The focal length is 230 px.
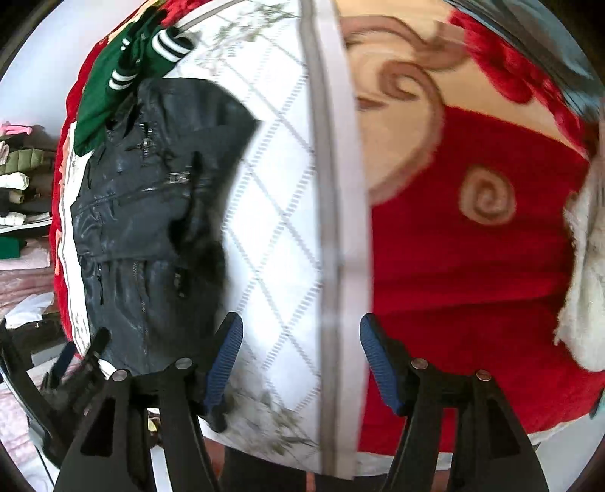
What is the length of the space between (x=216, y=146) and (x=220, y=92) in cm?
7.7

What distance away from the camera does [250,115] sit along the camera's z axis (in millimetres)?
203

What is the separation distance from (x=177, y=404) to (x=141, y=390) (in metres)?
0.020

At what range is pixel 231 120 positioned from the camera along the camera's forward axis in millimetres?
207

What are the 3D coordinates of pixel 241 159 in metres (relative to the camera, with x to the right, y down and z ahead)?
(-0.060, -0.096, 0.213)

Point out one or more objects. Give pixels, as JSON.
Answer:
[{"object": "jacket", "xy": [110, 87]}, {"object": "white cover", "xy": [280, 212]}]

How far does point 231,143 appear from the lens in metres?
0.208

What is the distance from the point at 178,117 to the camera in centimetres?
22.7

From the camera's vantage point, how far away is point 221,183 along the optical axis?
8.69 inches

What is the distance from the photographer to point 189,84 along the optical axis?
21.2cm

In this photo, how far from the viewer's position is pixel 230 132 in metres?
0.207

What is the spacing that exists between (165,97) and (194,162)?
0.144 m

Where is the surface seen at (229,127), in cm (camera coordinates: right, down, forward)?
(-7.5, -13.4, 20.7)

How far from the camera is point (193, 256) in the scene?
0.732 feet
